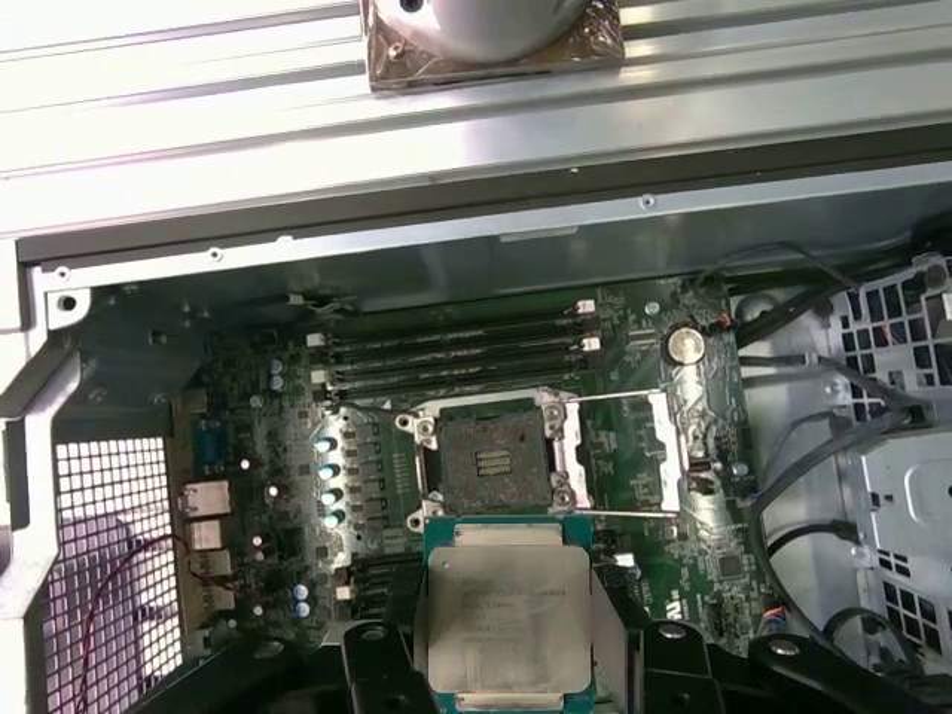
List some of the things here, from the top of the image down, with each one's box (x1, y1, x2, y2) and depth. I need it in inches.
silver hard drive: [363, 0, 625, 91]; 14.1 in
black cable: [736, 211, 952, 348]; 11.0 in
green computer motherboard: [189, 280, 766, 653]; 13.0 in
black cable: [818, 356, 927, 408]; 11.5 in
black cable: [768, 521, 860, 558]; 12.7 in
black cable: [823, 607, 924, 674]; 12.0 in

